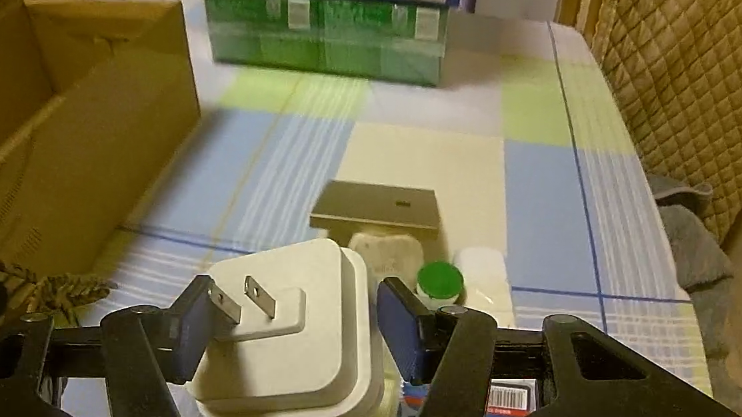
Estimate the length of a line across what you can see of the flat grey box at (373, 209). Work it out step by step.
True size ≈ 8.9 cm
Edge pixels: (314, 204), (439, 215)
Apparent size = √((439 − 314)² + (215 − 204)²) = 125 px
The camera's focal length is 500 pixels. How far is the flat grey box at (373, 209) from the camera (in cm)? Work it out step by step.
Distance from the camera = focal length × true size / apparent size = 500 × 8.9 / 125 = 35.6 cm
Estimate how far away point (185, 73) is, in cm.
44.9
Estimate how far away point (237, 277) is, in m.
0.14
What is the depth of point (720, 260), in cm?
52.0
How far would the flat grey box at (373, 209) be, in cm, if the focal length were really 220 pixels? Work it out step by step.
Distance from the camera = focal length × true size / apparent size = 220 × 8.9 / 125 = 15.7 cm
